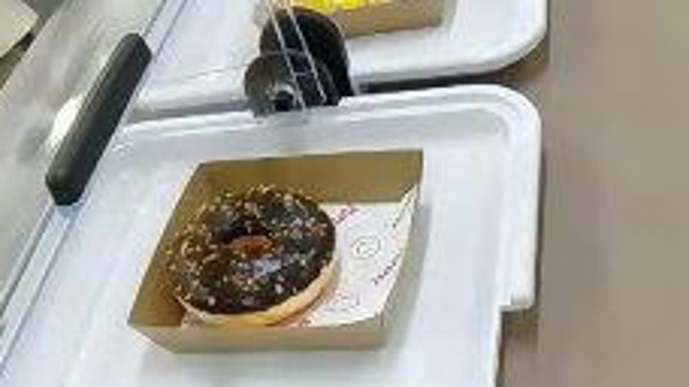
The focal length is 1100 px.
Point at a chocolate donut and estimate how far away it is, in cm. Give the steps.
Location: (252, 261)
Edges: (170, 255), (336, 255)
Size in the image = 336 - 170 = 166 px
True size: about 9.1 cm
Distance = focal length * true size / size in the image = 1100 * 9.1 / 166 = 60.3 cm
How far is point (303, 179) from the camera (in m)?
0.632
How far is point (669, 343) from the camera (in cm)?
51.9
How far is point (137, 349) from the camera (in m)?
0.583
